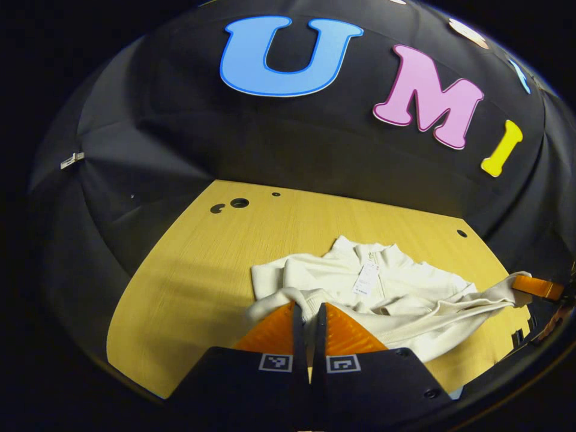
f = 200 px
Operator: The cream-white long-sleeved fabric garment @ (x=385, y=288) closer than 200 millimetres to the lens? Yes or no?
Robot: No.
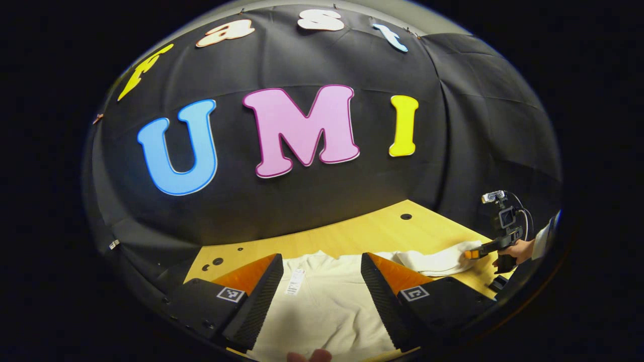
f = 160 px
Operator: The spot at (x=385, y=190) closer than 400 millimetres to the lens? Yes or no?
Robot: No.
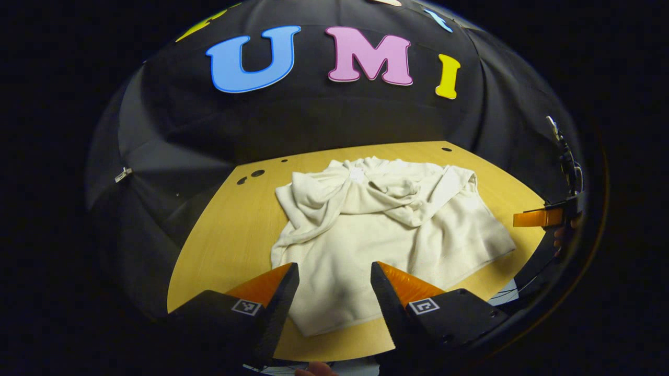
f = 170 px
Operator: The garment @ (x=387, y=235) closer than 160 millimetres to the lens? Yes or no?
Robot: No.
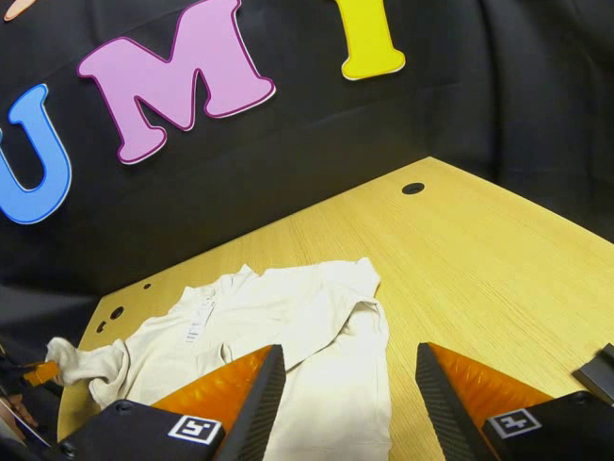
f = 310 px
Operator: The white garment @ (x=305, y=343) closer than 730 millimetres to the lens? Yes or no?
Robot: Yes.
